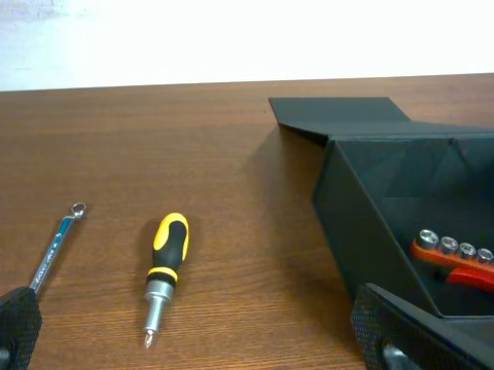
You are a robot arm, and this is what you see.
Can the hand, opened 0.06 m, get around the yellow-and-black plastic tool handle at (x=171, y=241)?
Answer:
yes
